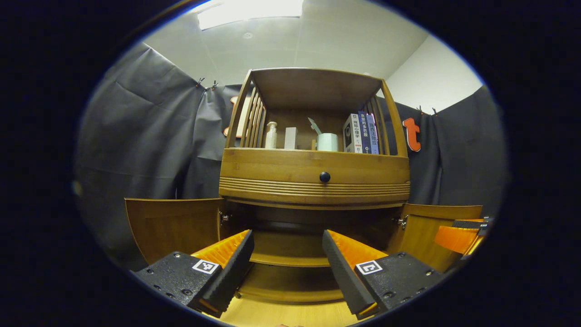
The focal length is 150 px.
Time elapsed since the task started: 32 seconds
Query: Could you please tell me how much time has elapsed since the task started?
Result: 32 seconds have elapsed since the task started.
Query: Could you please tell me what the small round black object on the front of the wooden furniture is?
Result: It is a knob on the drawer.
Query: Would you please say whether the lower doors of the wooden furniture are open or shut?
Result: The lower doors are open.
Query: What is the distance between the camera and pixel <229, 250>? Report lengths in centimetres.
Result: Somewhere near 9.7 centimetres.
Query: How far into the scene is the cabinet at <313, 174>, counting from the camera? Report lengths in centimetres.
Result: It's 34.9 centimetres away.
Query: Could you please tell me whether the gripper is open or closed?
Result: The gripper is open.
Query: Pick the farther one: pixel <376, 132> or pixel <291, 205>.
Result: Probably pixel <376, 132>.
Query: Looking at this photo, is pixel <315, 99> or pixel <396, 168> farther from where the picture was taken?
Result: It would be pixel <315, 99>.
